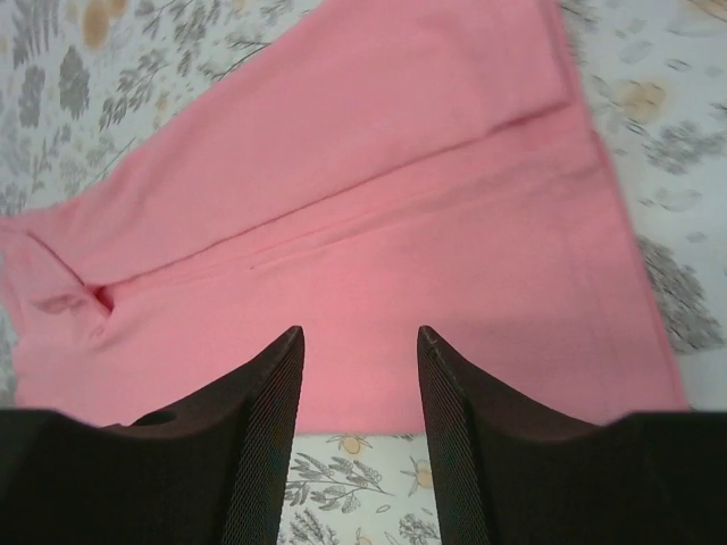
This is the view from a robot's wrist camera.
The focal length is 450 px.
Q1. Is the spot at pixel [183, 217] more distant from the camera than 200 millimetres?
A1. Yes

Q2. depth of the spot at pixel [145, 403] relative to the spot at pixel [253, 151], how much more
A2. 95 millimetres

Q3. What's the camera's distance to the spot at pixel [156, 93]?
A3. 327 millimetres

Q4. What is the distance between the camera and the spot at pixel [158, 63]?
A4. 322 millimetres

